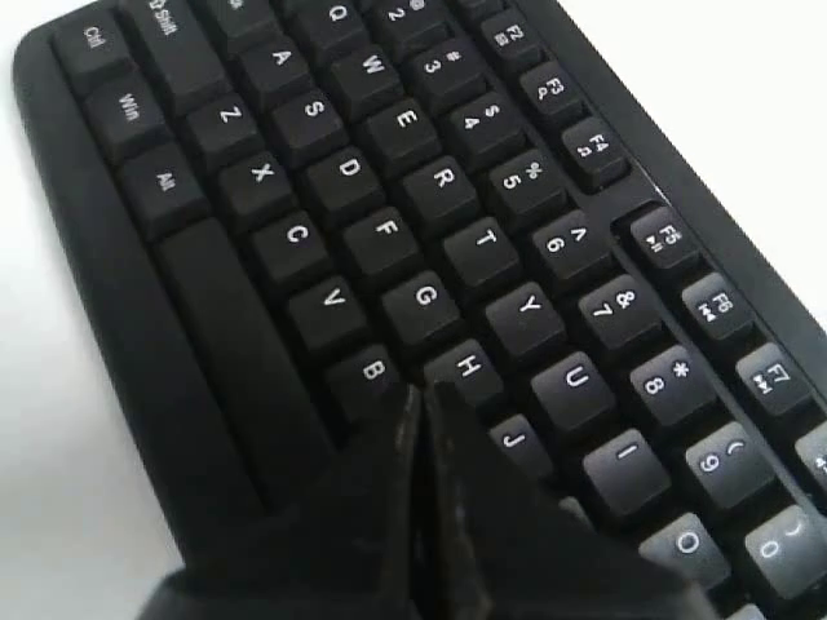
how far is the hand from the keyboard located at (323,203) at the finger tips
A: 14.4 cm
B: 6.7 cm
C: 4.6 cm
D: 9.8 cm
B: 6.7 cm

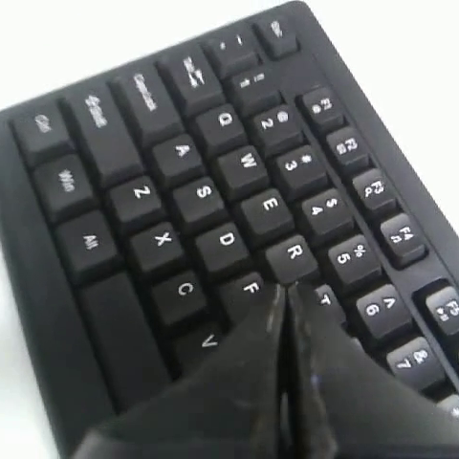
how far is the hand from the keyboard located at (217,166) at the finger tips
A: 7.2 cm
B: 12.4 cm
A: 7.2 cm

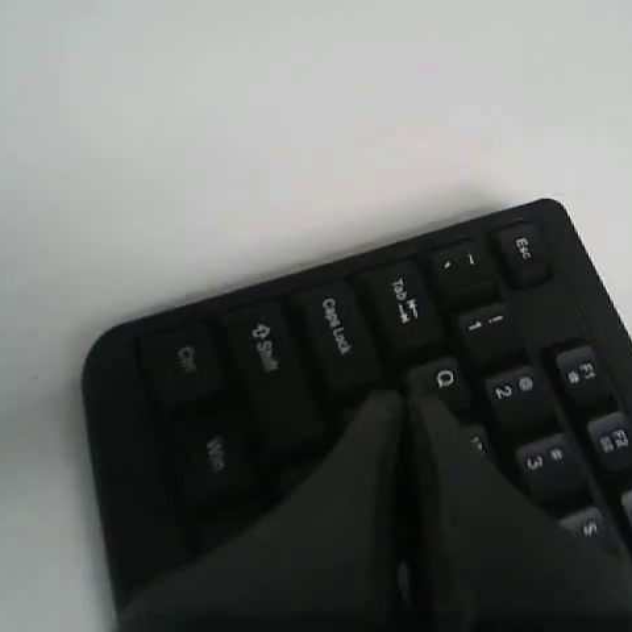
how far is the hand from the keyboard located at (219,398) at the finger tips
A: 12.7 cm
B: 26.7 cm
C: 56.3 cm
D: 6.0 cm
D: 6.0 cm

